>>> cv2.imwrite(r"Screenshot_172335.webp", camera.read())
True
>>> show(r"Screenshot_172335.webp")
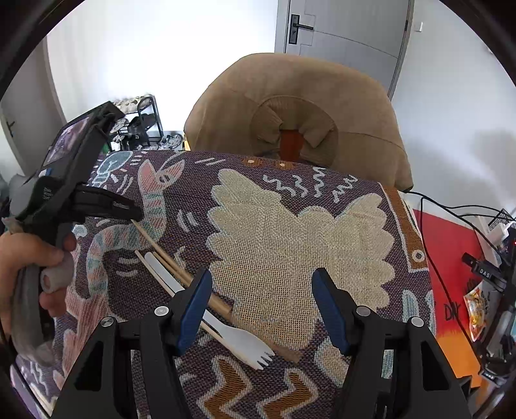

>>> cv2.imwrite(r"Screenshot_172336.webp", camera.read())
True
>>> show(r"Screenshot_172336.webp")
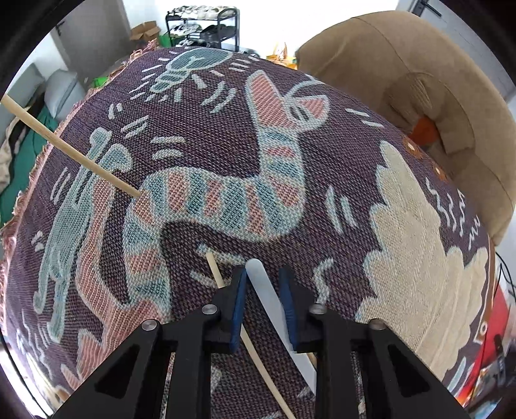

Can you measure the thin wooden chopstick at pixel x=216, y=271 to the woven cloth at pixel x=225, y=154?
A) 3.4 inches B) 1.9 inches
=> A
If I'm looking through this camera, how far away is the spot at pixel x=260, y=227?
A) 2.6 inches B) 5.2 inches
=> B
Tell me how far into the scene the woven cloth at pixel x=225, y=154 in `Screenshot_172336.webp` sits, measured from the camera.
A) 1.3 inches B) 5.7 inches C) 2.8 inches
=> B
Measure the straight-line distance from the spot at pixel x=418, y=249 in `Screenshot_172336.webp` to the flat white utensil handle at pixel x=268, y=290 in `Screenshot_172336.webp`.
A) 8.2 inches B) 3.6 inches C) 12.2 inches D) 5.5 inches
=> D
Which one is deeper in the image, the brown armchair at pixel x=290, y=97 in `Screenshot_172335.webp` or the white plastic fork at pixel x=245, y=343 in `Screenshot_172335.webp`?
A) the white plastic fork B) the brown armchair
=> B
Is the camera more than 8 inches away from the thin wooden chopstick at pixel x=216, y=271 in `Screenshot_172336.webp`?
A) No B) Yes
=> A
